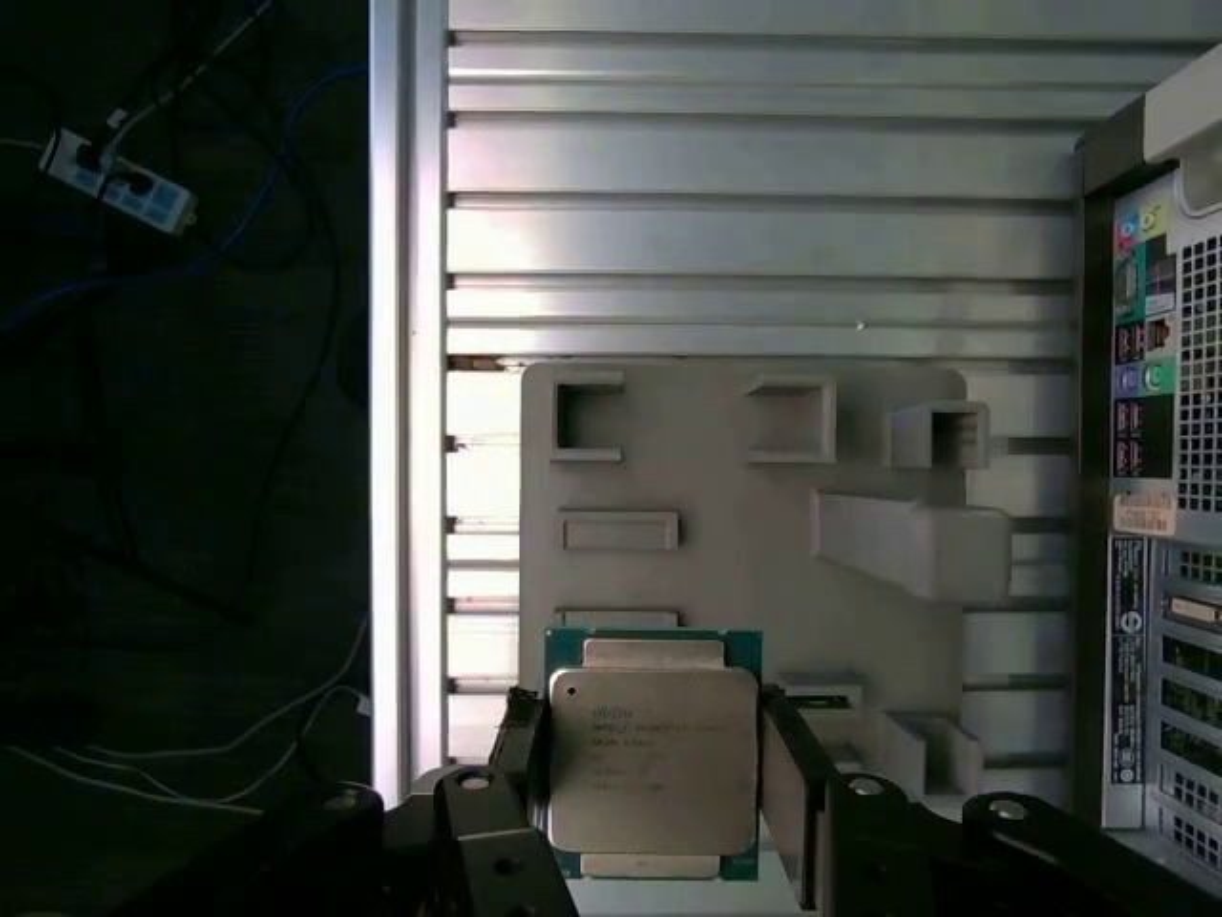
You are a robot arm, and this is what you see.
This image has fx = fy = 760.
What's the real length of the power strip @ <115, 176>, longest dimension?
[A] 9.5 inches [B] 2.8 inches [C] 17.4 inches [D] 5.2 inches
[A]
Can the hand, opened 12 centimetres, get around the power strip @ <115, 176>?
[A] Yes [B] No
[A]
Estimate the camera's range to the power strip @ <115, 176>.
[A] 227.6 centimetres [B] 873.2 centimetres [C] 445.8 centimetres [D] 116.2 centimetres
[D]
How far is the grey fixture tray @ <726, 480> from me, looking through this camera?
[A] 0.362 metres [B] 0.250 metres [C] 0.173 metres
[A]
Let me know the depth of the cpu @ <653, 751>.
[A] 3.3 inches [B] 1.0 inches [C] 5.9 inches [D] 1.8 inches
[C]
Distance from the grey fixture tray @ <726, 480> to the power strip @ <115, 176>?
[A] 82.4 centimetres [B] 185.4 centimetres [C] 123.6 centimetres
[C]
